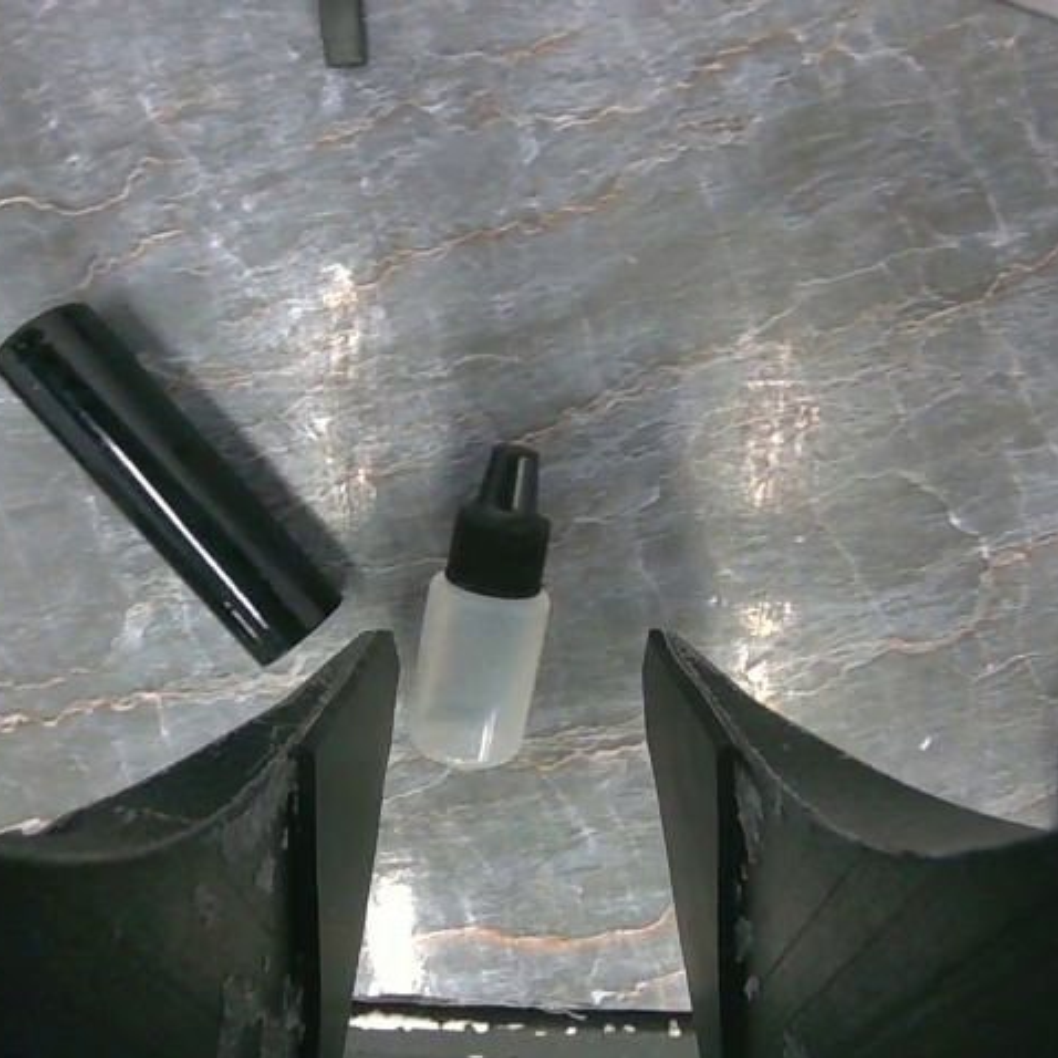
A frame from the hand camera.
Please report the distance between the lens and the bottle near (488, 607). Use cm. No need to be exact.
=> It's about 14 centimetres away.
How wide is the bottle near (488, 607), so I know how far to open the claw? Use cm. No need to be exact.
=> Somewhere near 2 centimetres.
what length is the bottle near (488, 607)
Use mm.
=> I'd say 57 millimetres.
